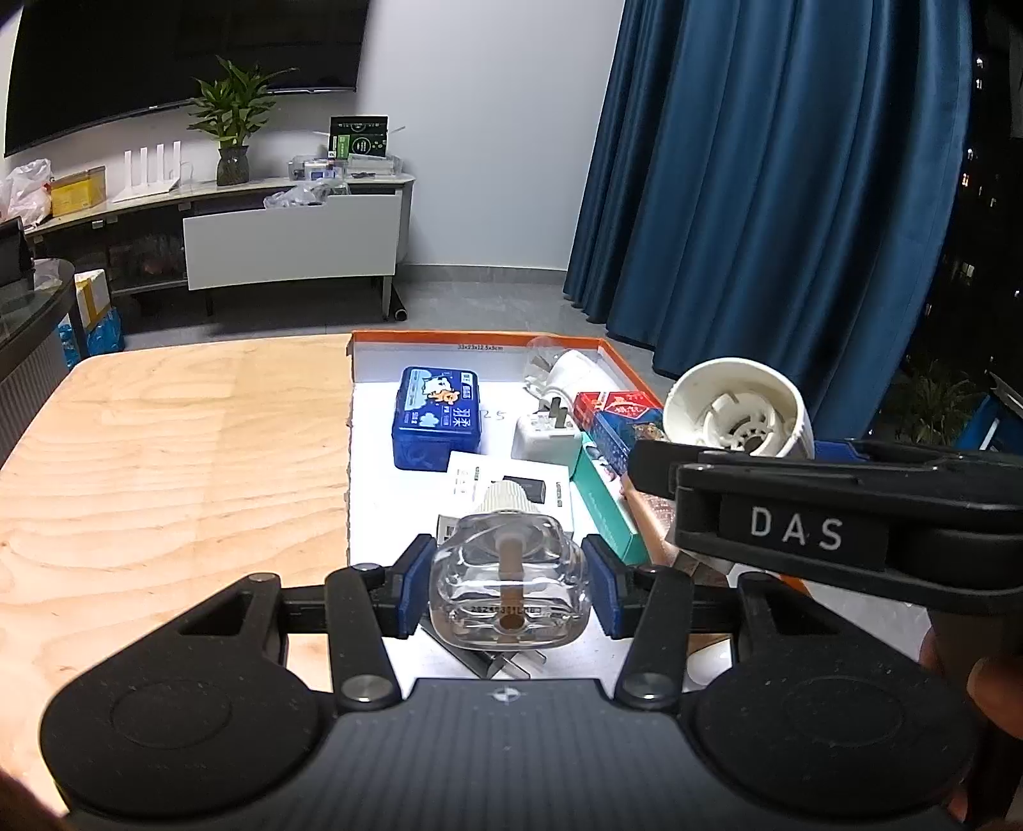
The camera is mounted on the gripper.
With the gripper camera view in mind, would the blue tin at 435,422 be wider than 2.5 centimeters? (yes/no) -> yes
From the white charger at 548,436 to the blue tin at 435,422: what is the 3D move in camera-relative left/right, up/down and forward/back? Measure in centimetres. -> left: 7.4, up: 0.9, forward: 0.6
